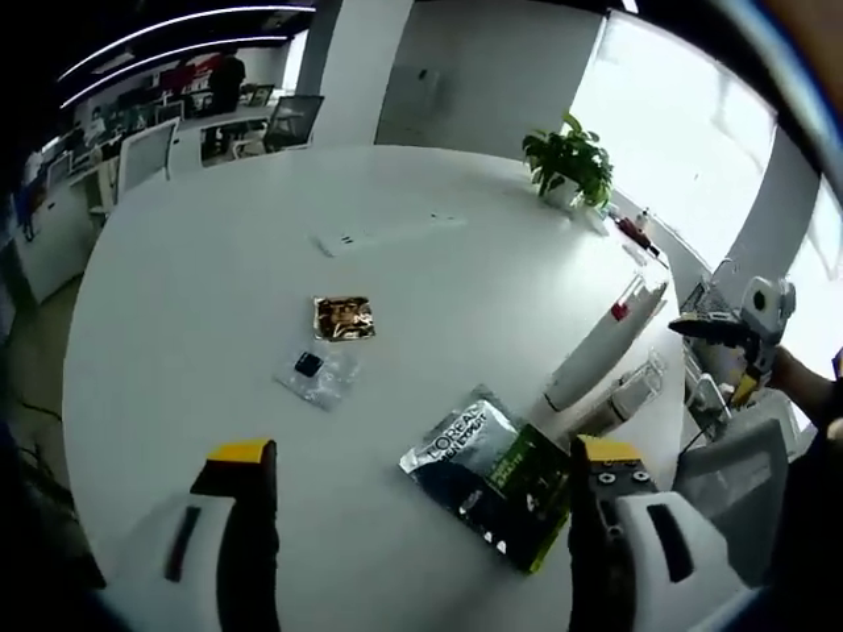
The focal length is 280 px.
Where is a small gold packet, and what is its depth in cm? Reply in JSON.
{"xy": [344, 317], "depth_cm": 28.6}
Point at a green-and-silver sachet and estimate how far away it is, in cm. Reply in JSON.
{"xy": [494, 481], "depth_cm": 20.1}
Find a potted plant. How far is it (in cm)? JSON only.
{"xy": [571, 161], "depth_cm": 73.5}
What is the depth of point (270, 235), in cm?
36.1
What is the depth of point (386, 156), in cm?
79.1
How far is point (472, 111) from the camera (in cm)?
223.3
